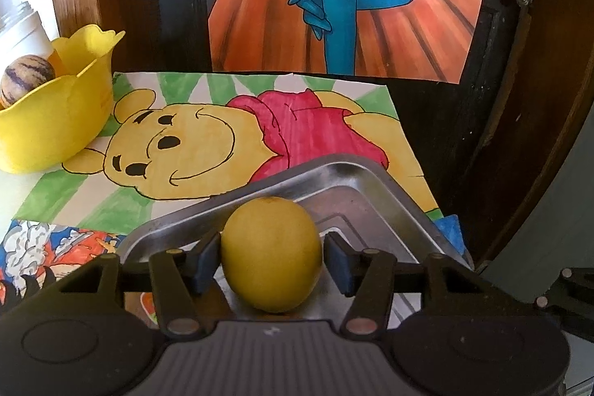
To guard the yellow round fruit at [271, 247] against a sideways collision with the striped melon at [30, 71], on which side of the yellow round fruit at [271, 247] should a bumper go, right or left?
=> Left
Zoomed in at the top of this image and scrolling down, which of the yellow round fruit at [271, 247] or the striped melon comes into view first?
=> The striped melon
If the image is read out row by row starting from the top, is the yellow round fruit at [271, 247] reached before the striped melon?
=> No
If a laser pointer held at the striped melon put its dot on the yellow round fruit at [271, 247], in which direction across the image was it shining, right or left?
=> Right
